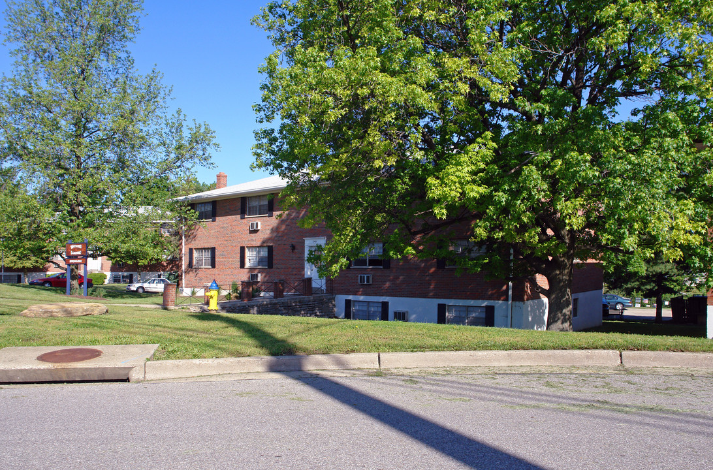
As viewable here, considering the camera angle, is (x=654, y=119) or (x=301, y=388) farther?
(x=654, y=119)

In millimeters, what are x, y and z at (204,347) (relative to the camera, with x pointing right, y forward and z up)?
(-2578, 8641, -1912)

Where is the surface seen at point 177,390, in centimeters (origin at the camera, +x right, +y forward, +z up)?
(-237, 673, -205)

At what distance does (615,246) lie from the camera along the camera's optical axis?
12570 mm

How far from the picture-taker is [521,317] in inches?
706

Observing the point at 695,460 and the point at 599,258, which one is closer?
the point at 695,460

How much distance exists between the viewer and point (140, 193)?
2483 cm

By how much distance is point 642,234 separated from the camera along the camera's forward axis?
37.1 ft

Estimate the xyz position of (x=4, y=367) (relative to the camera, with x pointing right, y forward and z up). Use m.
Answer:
(-4.95, 7.17, -1.87)

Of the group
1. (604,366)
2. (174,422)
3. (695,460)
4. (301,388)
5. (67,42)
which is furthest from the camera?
(67,42)

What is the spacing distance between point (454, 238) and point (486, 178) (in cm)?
523

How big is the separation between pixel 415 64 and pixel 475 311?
10.3 meters

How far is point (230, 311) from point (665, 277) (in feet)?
71.2

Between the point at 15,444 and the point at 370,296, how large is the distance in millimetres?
17394

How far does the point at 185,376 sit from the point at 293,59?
34.3 feet

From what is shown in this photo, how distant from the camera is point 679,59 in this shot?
36.9 feet

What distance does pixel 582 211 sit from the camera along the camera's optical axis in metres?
13.2

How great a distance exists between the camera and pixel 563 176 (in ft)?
35.3

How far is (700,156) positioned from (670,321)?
76.3ft

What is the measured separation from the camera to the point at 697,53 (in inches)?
416

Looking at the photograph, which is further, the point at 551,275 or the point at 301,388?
the point at 551,275

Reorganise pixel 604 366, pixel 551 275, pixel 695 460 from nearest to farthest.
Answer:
1. pixel 695 460
2. pixel 604 366
3. pixel 551 275

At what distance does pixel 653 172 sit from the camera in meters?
9.92
